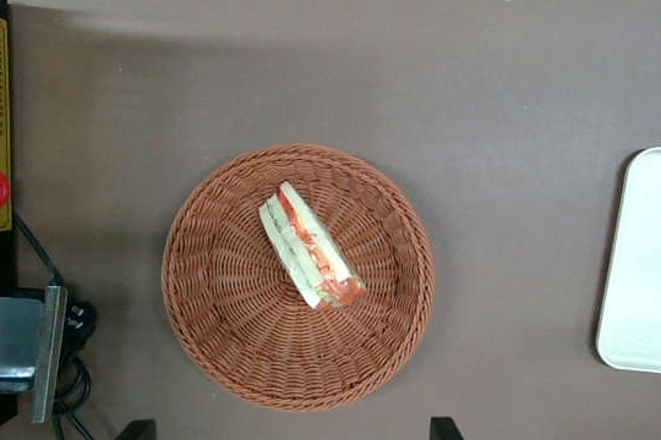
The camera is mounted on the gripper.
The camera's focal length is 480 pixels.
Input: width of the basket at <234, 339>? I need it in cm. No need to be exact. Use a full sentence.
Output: The estimated width of the basket at <234, 339> is 29 cm.
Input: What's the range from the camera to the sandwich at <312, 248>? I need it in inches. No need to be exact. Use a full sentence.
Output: The depth of the sandwich at <312, 248> is 18 in.
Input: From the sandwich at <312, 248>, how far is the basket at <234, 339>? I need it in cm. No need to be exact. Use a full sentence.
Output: The straight-line distance between the sandwich at <312, 248> and the basket at <234, 339> is 18 cm.
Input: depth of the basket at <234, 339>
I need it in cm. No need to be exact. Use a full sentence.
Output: The z-distance from the camera to the basket at <234, 339> is 56 cm.
